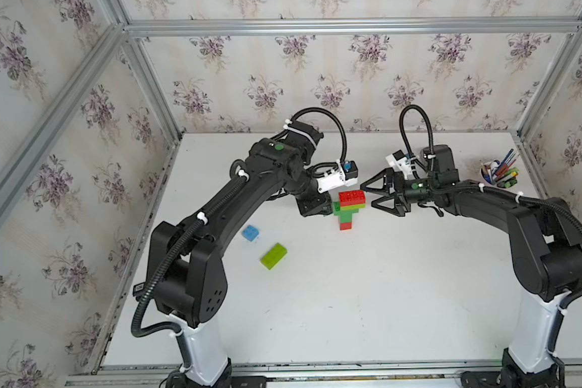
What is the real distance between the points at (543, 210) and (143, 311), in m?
0.569
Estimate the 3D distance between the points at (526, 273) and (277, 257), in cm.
58.5
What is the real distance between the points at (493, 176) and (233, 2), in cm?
82.1
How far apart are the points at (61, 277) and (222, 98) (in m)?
0.629
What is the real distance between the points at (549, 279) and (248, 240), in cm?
69.9
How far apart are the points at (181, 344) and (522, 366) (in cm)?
56.8
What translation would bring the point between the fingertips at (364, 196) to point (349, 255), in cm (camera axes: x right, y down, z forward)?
-3.8, 15.6, 4.0
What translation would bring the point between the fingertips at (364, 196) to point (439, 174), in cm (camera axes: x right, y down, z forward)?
15.4, -5.6, -11.0
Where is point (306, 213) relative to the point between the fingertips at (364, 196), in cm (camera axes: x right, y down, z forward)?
-13.1, 2.4, -15.0
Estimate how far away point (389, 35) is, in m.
1.028
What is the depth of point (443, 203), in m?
0.757
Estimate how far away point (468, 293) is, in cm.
89.1
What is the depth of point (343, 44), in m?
1.040
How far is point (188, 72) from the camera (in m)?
1.085
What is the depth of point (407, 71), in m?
1.112
